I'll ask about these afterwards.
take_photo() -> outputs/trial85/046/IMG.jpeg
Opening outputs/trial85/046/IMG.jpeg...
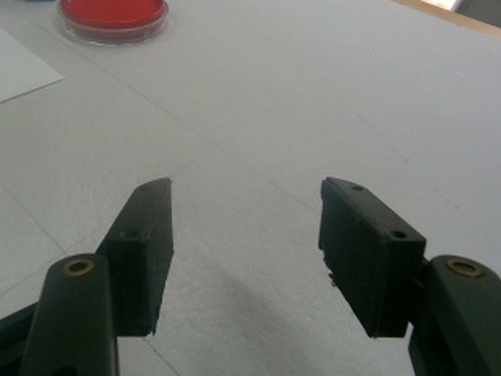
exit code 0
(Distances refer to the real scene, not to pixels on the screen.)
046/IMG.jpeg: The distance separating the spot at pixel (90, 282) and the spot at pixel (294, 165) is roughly 5.5 inches.
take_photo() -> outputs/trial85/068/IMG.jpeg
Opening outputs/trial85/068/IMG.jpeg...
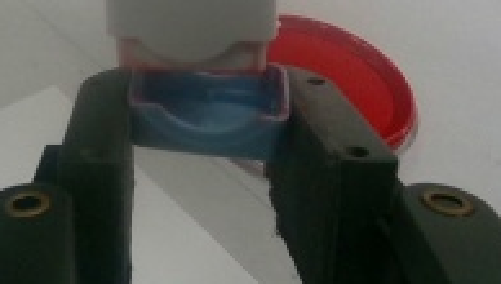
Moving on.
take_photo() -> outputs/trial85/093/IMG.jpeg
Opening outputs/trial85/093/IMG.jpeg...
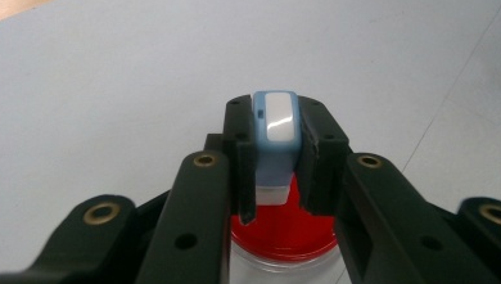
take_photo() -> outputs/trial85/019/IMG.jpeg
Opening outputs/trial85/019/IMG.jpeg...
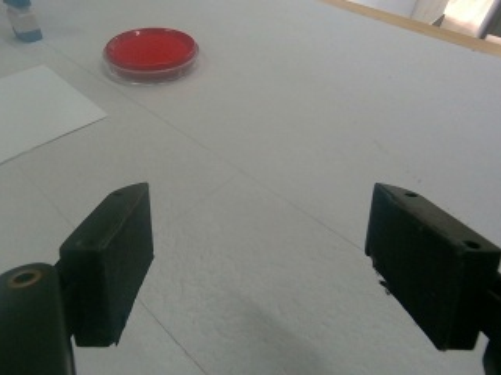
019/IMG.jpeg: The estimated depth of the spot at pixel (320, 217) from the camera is 7.2 inches.
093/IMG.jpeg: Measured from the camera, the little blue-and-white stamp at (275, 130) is 3.8 inches away.
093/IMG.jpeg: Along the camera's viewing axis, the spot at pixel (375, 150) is 6.9 inches out.
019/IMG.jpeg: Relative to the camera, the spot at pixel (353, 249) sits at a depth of 6.8 inches.
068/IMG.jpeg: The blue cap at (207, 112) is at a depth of 3.2 inches.
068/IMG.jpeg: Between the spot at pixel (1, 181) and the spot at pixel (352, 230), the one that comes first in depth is the spot at pixel (352, 230).
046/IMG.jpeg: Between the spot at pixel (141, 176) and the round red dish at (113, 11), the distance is 6.0 inches.
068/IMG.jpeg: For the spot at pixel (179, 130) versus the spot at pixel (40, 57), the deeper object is the spot at pixel (40, 57).
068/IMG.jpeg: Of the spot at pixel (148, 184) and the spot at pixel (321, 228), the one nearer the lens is the spot at pixel (321, 228).
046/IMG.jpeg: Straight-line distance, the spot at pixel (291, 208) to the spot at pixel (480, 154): 5.2 inches.
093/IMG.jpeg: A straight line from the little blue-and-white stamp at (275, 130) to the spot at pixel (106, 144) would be 4.4 inches long.
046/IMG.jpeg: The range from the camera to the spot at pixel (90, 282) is 2.3 inches.
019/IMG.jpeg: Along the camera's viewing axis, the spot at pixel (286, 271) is 6.3 inches out.
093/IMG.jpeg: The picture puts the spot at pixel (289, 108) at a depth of 4.0 inches.
